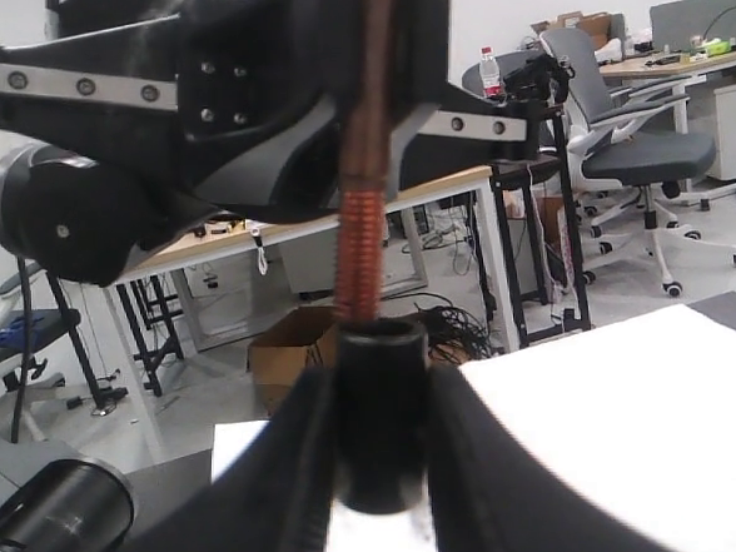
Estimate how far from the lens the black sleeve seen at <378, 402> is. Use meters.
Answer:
0.109 meters
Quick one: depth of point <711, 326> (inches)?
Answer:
28.3 inches
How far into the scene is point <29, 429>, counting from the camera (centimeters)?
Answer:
242.6 centimeters
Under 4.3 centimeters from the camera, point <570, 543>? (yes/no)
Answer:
no
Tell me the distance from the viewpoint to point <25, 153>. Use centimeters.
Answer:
28.4 centimeters
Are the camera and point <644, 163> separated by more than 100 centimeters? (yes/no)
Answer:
yes
